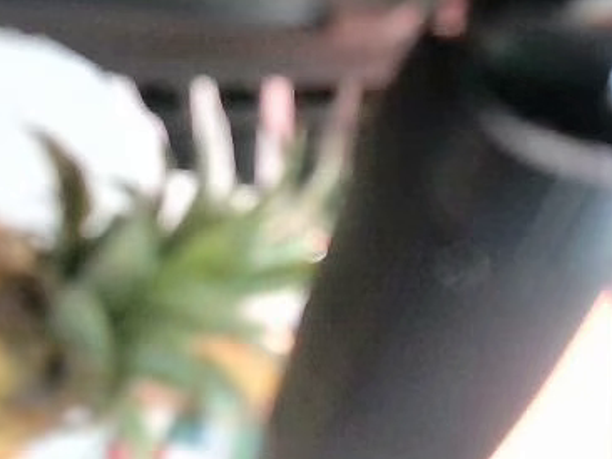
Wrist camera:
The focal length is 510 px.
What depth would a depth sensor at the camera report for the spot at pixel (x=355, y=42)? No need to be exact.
Approximately 7 centimeters
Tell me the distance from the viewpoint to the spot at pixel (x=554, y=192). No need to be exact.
Approximately 5 centimeters
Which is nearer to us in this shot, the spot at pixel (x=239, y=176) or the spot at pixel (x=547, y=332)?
The spot at pixel (x=547, y=332)
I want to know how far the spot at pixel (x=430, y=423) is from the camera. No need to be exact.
Approximately 8 centimeters
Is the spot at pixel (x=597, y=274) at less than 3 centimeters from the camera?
No
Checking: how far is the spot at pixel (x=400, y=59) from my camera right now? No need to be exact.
Approximately 6 centimeters
